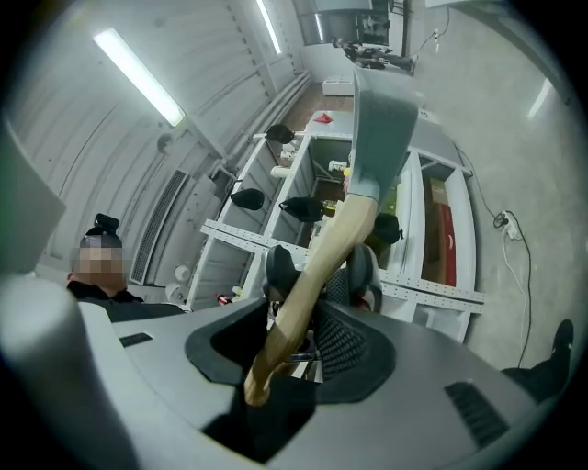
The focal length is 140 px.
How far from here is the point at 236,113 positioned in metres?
1.804

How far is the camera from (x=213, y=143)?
1.471m

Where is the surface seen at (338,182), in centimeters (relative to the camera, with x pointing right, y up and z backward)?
(52.7, 59.0, -151.2)

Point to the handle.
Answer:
(317, 266)

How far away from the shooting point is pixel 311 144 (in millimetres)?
1123

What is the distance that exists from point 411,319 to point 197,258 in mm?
2105

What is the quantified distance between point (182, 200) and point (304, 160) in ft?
4.512

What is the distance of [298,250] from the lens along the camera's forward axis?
0.765 metres

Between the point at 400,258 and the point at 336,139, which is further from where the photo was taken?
the point at 336,139

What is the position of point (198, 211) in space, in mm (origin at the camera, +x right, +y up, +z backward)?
(-1124, 256, -1463)

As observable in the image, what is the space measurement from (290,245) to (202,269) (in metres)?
0.692

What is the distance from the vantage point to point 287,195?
0.922 meters

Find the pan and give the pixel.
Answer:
(381,115)

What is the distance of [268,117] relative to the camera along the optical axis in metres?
2.002

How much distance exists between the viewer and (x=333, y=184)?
4.992 feet

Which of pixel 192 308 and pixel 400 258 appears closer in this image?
pixel 400 258

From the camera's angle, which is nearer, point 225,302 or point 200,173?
point 225,302

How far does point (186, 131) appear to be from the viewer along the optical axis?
4.076 feet

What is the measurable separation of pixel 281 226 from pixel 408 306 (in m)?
0.930
